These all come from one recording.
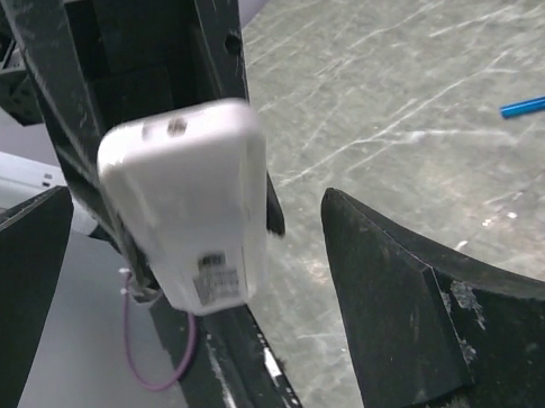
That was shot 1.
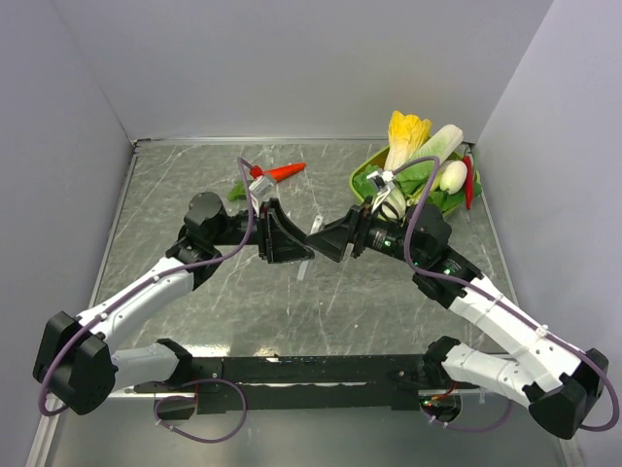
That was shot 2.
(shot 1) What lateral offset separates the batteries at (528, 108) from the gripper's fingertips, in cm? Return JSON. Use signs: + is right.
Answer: {"right_cm": 29.2}
